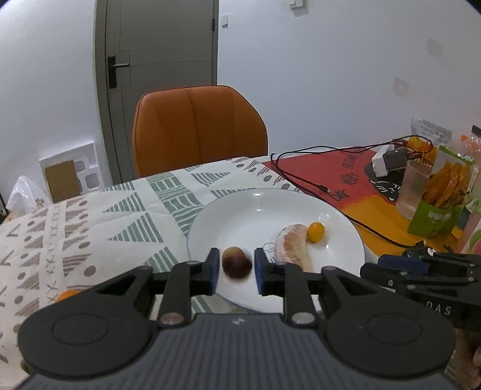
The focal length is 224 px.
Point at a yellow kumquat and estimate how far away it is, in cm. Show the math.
Position in the image: (315, 232)
Edge pixels: (315, 221), (315, 243)
Size in the image = 243 - 221 = 22 px
True size ~ 2.8 cm
Distance from the camera = focal length * true size / size in the image = 224 * 2.8 / 22 = 28.5 cm
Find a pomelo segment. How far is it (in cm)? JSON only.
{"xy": [293, 246], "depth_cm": 24.9}
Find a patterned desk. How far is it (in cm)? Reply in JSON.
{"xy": [90, 209], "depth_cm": 32.6}
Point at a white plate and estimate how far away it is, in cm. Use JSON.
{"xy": [240, 209], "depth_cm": 30.8}
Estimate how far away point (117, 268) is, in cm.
22.8
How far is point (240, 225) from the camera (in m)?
0.298
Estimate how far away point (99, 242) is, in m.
0.255
